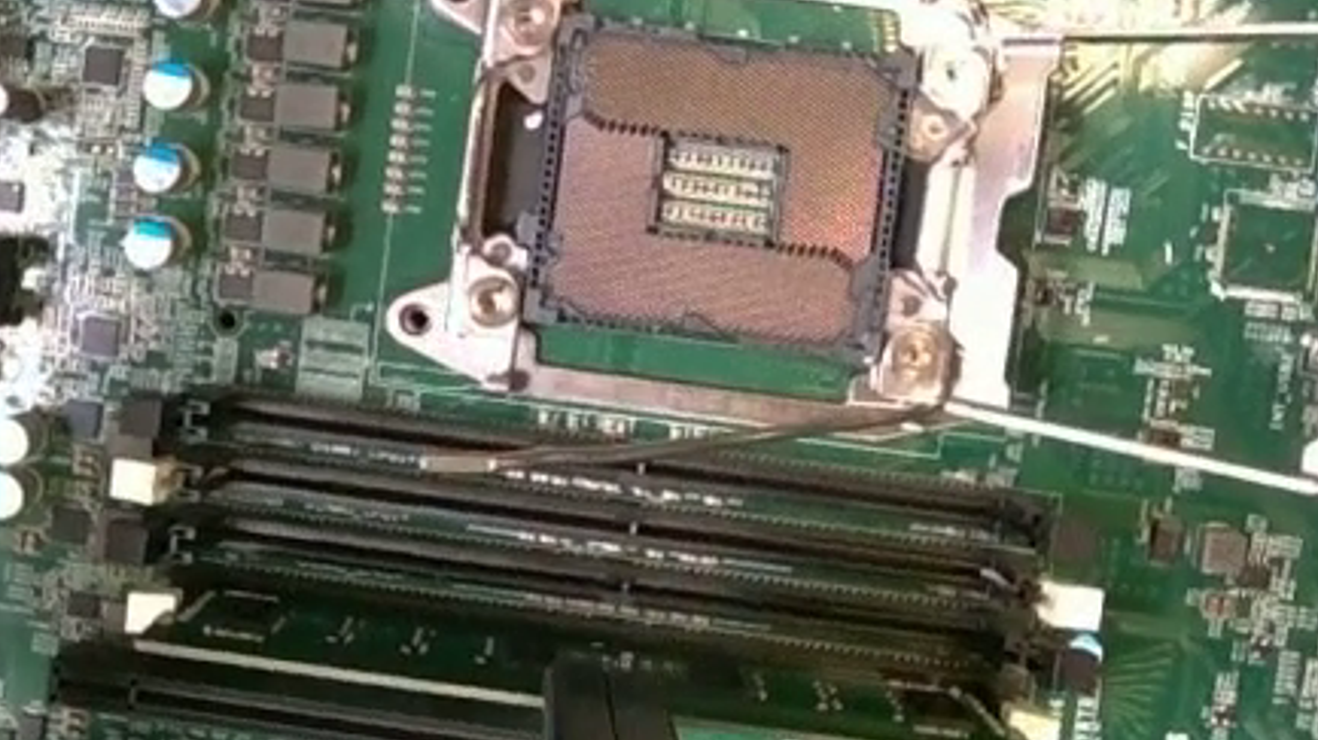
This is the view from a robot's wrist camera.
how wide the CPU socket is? around 5.7 cm
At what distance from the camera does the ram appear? around 19.6 cm
